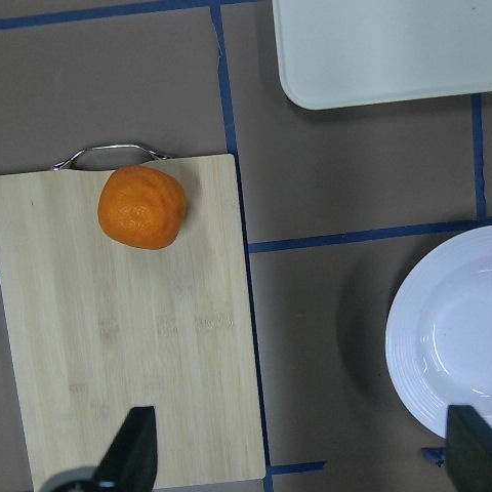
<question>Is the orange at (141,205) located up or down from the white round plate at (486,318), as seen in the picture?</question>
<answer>Up.</answer>
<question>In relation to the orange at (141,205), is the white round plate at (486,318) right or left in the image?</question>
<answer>Right.</answer>
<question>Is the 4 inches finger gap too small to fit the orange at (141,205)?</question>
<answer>No.</answer>
